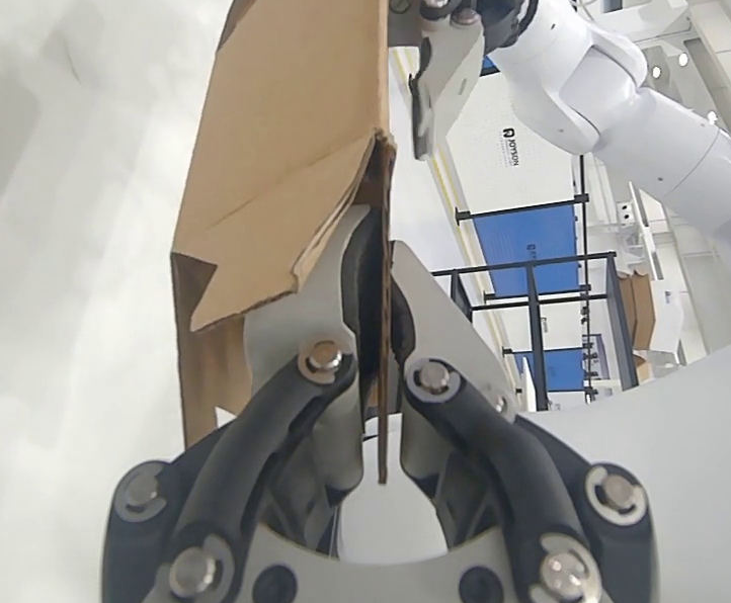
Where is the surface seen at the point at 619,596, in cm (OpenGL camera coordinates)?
(3.3, -3.8, -6.4)

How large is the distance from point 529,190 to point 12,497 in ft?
13.080

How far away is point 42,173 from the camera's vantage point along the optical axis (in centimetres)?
24.5

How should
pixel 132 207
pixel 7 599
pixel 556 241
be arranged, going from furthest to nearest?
pixel 556 241 > pixel 132 207 > pixel 7 599

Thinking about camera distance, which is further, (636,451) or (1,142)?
(636,451)

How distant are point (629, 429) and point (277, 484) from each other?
0.433 meters

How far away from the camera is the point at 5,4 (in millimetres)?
223

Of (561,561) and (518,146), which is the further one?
(518,146)

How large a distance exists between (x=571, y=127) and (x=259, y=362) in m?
0.420

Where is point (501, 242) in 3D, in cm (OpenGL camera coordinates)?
(113.8, 49.3, -399.7)

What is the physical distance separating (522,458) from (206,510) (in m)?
0.046

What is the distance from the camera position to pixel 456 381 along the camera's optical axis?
8.9 cm

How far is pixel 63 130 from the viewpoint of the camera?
0.256m

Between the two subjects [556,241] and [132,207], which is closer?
[132,207]

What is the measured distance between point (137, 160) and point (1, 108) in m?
0.087

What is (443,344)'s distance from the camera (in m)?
0.097

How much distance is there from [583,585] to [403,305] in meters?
0.060

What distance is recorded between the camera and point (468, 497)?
8.2 centimetres

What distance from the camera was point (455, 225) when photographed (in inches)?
157.90

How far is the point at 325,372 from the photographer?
87 millimetres

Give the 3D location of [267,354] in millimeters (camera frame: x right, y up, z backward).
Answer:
(-19, -10, -96)

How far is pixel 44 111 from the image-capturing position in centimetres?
24.5

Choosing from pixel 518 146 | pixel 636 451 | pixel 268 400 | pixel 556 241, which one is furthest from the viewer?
pixel 556 241
